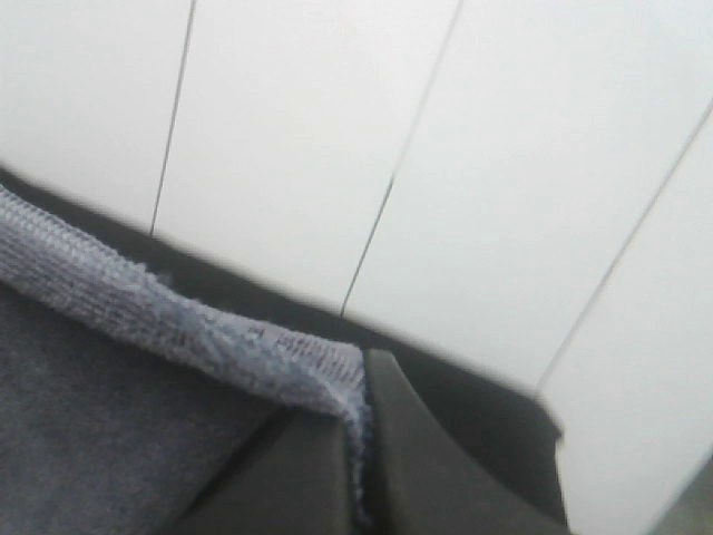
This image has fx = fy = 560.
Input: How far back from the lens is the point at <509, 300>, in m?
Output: It's about 0.543 m away.
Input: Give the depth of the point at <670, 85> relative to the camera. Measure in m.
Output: 0.430 m from the camera.
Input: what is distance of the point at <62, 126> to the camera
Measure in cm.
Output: Somewhere near 61.5 cm.
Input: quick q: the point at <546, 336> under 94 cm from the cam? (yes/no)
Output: Yes.
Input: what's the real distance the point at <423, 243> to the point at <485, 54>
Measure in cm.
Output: ~18.1 cm
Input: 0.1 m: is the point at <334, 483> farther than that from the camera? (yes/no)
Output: No.
